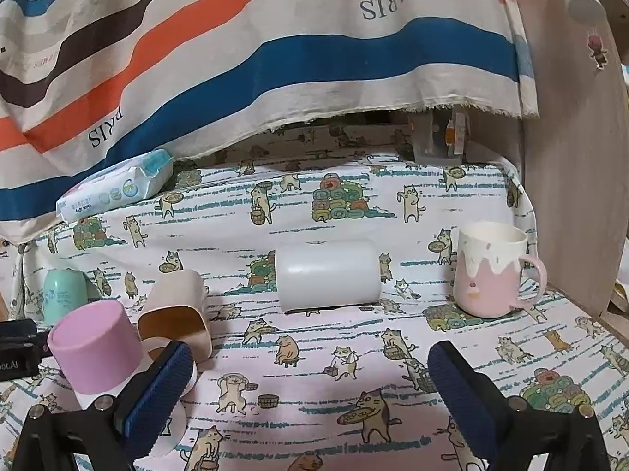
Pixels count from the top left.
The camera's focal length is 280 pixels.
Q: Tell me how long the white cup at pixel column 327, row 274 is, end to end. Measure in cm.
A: It measures roughly 10.9 cm.
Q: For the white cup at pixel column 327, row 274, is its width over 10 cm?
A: nope
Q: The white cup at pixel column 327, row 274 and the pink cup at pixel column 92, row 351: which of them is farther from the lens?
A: The white cup, I'd say.
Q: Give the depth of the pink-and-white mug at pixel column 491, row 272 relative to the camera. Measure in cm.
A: Maybe 24.3 cm.
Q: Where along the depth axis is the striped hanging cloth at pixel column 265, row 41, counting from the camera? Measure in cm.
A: The striped hanging cloth at pixel column 265, row 41 sits about 25.7 cm away.
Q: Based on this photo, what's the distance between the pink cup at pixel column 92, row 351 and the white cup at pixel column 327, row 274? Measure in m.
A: It's about 0.228 m.
